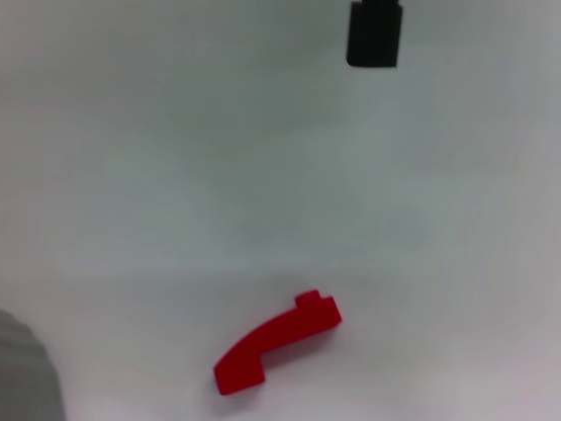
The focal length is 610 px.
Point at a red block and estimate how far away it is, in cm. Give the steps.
Position in the image: (272, 345)
Edges: (217, 386), (333, 298)
Size in pixels = √((333 - 217)² + (386 - 298)²) = 146 px
True size ≈ 4.9 cm
Depth = focal length · true size / size in pixels = 610 · 4.9 / 146 = 20.5 cm
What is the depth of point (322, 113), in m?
0.242
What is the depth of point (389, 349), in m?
0.216
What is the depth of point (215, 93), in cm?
24.8
